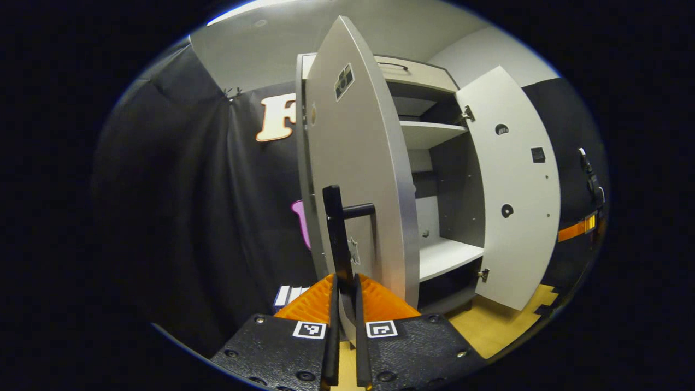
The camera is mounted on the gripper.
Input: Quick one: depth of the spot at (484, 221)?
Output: 41.8 centimeters.
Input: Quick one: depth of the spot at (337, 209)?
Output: 10.5 centimeters.
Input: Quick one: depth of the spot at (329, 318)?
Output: 7.0 centimeters.
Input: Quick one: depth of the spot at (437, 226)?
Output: 68.7 centimeters.
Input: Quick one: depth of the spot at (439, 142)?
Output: 57.9 centimeters.
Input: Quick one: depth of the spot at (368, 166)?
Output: 13.3 centimeters.
